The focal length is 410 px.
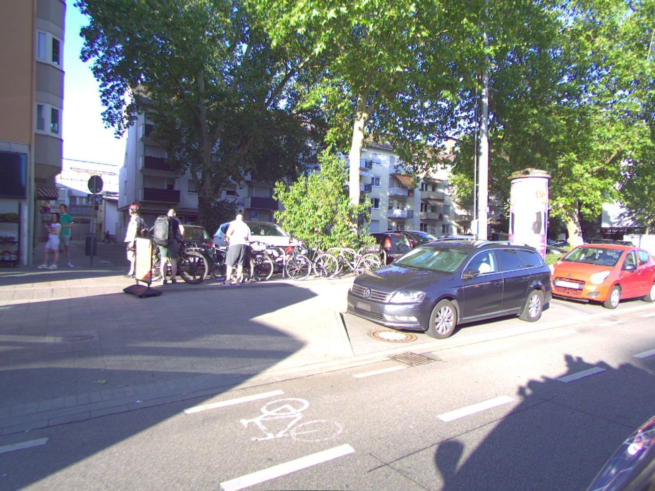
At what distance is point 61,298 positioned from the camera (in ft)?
24.0

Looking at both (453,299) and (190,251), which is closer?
(453,299)

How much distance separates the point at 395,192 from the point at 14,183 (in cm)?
4502

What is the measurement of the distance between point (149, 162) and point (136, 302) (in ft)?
104

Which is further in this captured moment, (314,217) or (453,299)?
(314,217)

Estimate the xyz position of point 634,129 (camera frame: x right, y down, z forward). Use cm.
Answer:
(1463, -531, 1998)

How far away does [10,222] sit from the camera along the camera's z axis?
11967mm

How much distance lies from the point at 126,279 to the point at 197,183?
710 inches

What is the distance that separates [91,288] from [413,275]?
21.2 ft

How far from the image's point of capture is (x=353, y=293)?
6.74m

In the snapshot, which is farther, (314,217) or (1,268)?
(314,217)

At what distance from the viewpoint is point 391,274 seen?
6831 millimetres

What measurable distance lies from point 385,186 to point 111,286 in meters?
47.2

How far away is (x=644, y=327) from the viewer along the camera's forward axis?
302 inches

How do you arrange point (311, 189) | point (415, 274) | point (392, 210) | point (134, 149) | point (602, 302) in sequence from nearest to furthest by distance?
point (415, 274) < point (602, 302) < point (311, 189) < point (134, 149) < point (392, 210)

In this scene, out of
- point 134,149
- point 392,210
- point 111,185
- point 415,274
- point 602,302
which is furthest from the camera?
point 111,185

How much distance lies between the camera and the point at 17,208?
12075 mm

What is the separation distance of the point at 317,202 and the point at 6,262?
9.65 metres

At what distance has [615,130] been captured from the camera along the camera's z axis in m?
20.1

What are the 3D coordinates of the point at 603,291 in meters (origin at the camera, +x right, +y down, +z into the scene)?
(6.42, 1.04, 9.75)

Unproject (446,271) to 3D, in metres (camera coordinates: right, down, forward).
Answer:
(1.94, 0.41, 6.73)

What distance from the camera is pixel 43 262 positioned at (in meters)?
13.5

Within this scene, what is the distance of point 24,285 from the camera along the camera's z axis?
8.11 m
